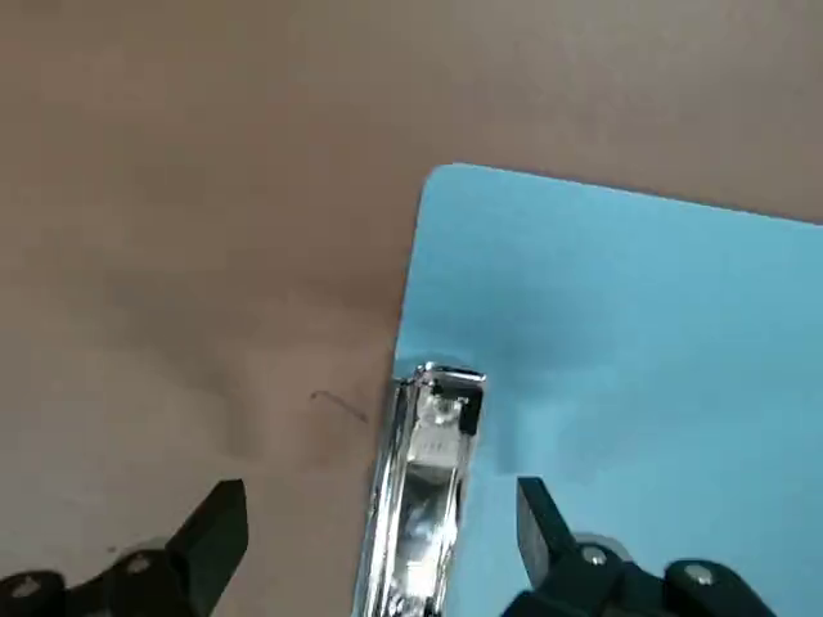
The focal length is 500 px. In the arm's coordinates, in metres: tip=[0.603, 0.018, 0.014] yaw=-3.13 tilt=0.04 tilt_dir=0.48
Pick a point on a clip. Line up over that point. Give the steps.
Clip: at (431, 483)
Going straight down, the gripper lands at: (387, 477)
Error right in the image ≈ 0.014 m
Error up in the image ≈ -0.001 m
Image right, in the arm's axes = (cos(yaw), sin(yaw)) = (cos(-3.13), sin(-3.13)) = (-1.000, -0.012)
Image up, in the arm's axes = (-sin(yaw), cos(yaw)) = (0.012, -1.000)
Move = error right × image right + error up × image up = 0.014 × (-1.000, -0.012) + (-0.001) × (0.012, -1.000) = (-0.014, 0.001) m
Target = tip + move = (0.603, 0.018) + (-0.014, 0.001) = (0.589, 0.019) m
Length of the move = √((-0.014)² + 0.001²) = 0.014 m
Lined up to begin with (within 0.02 m)? 0.014 < 0.02, so yes
